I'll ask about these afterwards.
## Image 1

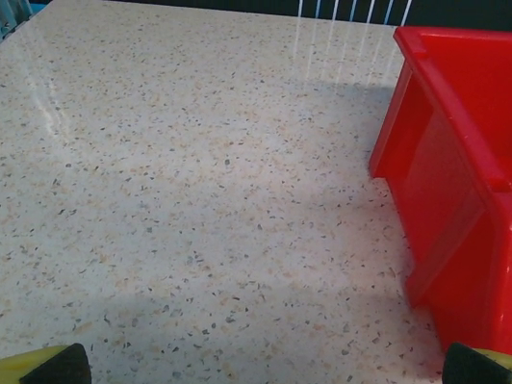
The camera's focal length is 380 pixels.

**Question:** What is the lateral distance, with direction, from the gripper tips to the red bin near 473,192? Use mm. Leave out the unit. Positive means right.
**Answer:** 74

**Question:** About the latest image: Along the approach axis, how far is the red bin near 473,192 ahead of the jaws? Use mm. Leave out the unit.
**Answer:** 59

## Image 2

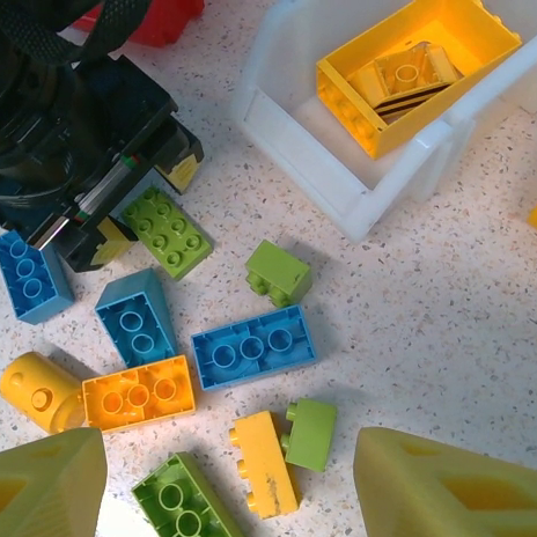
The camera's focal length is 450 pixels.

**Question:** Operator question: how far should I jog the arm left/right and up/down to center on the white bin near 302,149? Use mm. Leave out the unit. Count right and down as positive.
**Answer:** 43, -26

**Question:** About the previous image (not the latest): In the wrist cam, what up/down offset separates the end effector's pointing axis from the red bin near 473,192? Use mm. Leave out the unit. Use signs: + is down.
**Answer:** -24

